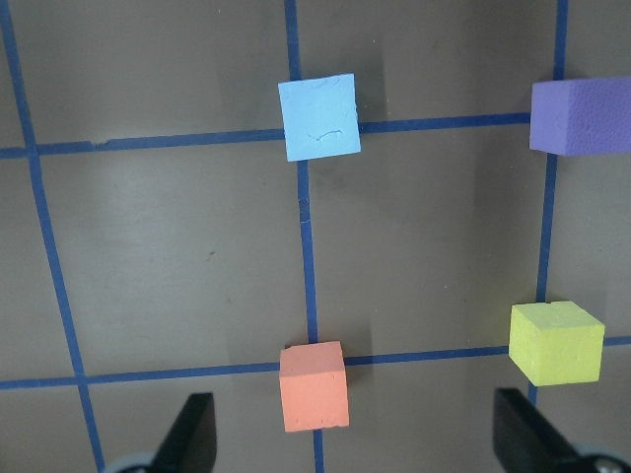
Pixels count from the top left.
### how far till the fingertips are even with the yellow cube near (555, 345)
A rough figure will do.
0.25m

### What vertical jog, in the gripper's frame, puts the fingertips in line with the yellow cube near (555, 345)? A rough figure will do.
down by 0.07m

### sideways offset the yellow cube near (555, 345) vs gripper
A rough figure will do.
right by 0.21m

